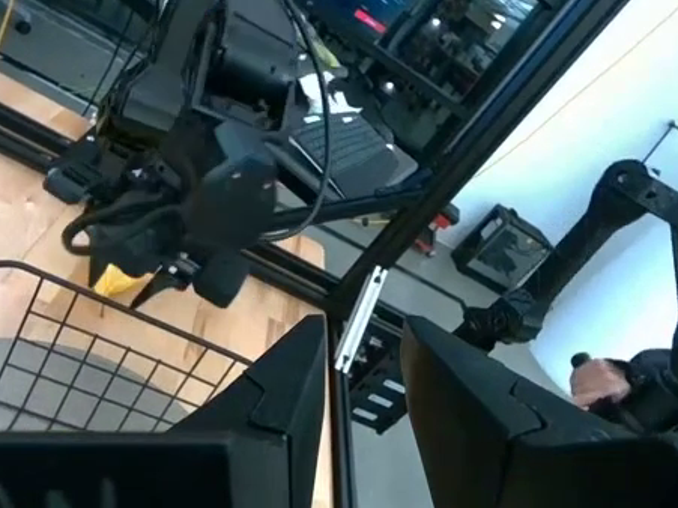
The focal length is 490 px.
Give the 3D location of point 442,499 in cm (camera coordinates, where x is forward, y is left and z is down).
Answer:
(8.2, -1.7, 4.1)

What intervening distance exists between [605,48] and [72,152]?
10.245ft

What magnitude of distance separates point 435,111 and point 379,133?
1952mm

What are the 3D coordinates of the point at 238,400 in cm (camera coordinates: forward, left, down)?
(6.6, 1.4, 2.0)

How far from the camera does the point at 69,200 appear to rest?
0.59m

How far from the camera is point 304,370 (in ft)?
0.25

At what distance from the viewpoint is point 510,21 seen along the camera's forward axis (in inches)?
124.74

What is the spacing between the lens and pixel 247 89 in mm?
361

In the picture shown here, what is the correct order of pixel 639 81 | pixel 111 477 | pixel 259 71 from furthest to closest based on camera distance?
1. pixel 639 81
2. pixel 259 71
3. pixel 111 477

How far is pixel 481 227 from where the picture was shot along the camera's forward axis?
3527 millimetres

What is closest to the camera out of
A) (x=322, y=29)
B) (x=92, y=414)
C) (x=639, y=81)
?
(x=92, y=414)

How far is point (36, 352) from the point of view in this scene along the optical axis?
43.5 centimetres

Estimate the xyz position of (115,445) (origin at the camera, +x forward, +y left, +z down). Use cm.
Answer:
(3.4, 1.6, 1.4)

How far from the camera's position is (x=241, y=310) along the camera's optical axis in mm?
659

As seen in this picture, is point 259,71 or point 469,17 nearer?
point 259,71

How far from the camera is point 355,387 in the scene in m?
0.87

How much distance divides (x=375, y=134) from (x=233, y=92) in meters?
1.12

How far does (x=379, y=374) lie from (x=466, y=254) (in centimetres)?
283.8

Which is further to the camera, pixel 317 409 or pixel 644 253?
pixel 644 253

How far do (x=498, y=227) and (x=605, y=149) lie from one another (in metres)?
0.81

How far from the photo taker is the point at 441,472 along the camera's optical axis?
3.23 inches

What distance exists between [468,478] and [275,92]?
0.34 m

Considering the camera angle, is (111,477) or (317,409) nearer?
(111,477)
